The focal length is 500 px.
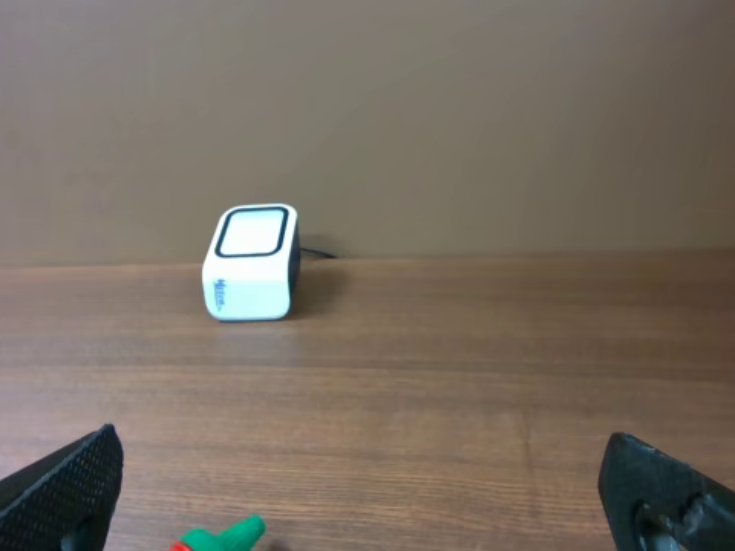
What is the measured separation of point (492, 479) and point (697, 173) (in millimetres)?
455

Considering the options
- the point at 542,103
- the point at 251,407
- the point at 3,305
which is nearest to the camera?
the point at 251,407

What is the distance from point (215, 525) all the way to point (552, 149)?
0.50 meters

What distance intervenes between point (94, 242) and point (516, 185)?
561 millimetres

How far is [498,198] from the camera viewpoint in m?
0.59

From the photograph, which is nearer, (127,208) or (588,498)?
(588,498)

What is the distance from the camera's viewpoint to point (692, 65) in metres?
0.51

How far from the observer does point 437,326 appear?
48.0 cm

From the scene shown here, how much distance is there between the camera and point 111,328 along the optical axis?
52.3cm

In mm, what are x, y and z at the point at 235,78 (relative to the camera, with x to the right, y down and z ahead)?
(-150, -224, 560)

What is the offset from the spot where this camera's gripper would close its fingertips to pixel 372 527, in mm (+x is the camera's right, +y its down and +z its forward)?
(4, 111, 192)

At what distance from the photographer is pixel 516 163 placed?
573 millimetres

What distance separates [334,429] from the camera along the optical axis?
14.27 inches

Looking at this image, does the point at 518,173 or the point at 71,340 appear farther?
the point at 518,173

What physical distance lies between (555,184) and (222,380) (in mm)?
424

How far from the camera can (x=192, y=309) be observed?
545mm

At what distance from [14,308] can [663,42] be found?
2.553 ft

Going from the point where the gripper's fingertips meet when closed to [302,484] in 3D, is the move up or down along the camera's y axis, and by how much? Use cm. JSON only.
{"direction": "down", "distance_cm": 10.0}

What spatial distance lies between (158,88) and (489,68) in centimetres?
37.6

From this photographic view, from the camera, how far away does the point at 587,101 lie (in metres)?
0.54

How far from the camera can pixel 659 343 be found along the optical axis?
43.0 centimetres

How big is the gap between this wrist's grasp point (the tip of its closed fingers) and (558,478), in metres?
0.26

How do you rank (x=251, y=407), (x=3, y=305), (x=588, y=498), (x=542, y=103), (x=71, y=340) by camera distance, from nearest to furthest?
1. (x=588, y=498)
2. (x=251, y=407)
3. (x=71, y=340)
4. (x=542, y=103)
5. (x=3, y=305)

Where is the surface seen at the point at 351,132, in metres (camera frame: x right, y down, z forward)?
(-0.019, -0.166, 0.575)

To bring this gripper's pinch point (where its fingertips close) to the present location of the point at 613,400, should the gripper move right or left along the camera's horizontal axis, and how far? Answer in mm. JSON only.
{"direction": "right", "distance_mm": 184}

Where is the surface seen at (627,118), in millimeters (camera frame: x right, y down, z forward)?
(283, -171, 541)

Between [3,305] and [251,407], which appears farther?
[3,305]
